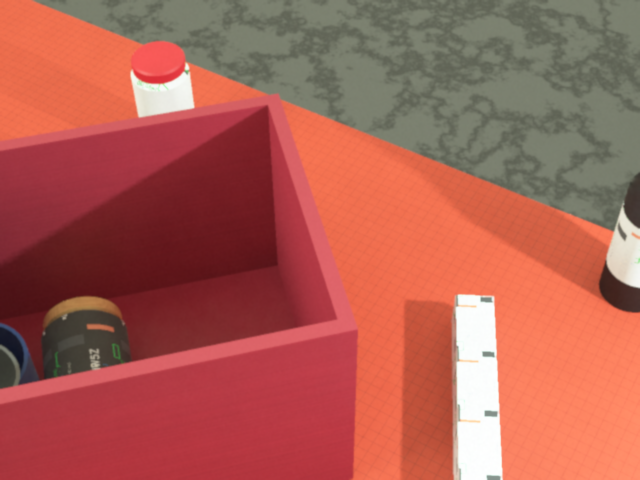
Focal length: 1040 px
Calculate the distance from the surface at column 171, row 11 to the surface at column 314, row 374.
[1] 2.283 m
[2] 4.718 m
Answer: 1
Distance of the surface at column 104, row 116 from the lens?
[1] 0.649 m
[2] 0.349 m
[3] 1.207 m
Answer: 3
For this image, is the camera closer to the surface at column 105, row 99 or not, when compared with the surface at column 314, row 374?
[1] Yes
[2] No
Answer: 2
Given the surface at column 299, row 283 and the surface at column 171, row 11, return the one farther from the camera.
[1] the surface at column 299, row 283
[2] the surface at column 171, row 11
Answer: 2
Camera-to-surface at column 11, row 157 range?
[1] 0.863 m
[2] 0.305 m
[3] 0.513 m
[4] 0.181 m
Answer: 1
